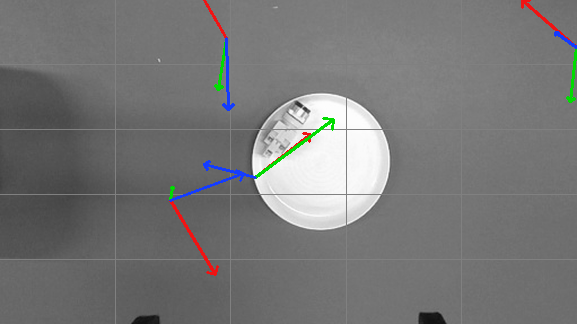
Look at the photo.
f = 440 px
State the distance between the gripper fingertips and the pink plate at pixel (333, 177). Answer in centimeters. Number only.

44.3

